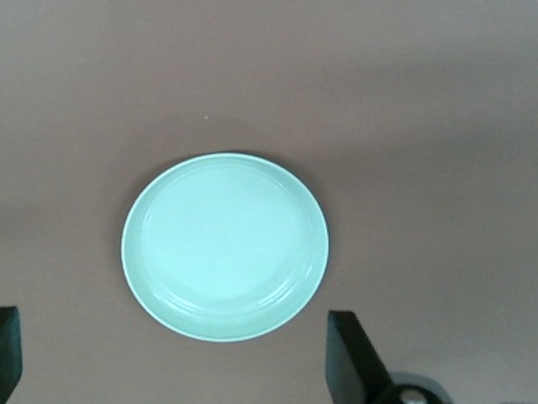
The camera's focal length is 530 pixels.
**Question:** What side-to-side motion aligns the claw with the pale mint-green round plate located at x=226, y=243 in cm?
**Answer:** 2.8 centimetres to the right

**Question:** Tell me the along-axis distance from the gripper's tips to the pale mint-green round plate. In cm, please.
**Answer:** 34.7 centimetres

